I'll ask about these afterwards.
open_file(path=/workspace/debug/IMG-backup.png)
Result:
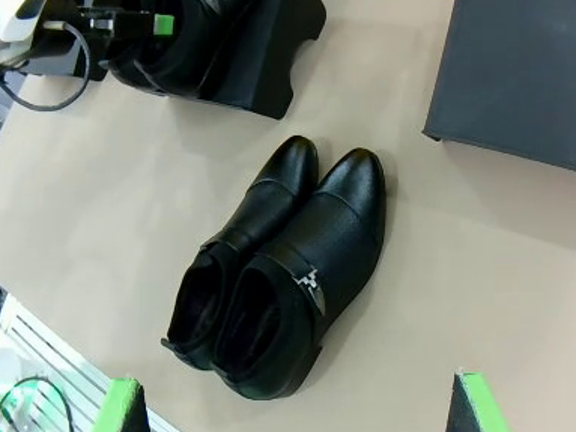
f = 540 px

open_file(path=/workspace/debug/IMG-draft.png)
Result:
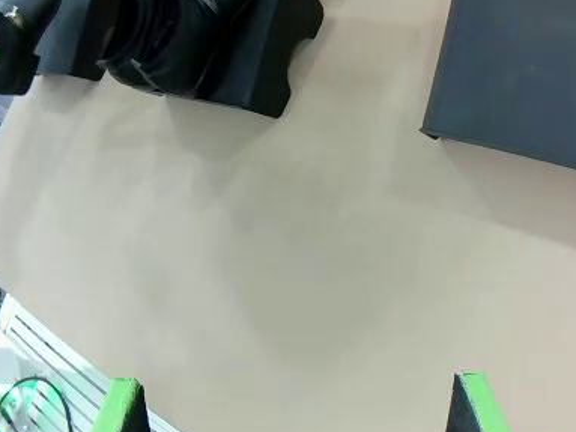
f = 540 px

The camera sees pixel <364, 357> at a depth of 51.5 cm.
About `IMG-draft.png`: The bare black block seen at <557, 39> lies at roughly 42.5 cm from the camera.
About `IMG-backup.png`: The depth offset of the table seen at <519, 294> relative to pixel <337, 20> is -21.2 cm.
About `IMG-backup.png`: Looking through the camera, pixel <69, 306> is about 75.1 cm away.
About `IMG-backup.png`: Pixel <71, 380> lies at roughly 89.7 cm from the camera.
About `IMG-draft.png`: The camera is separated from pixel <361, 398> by 50.3 cm.
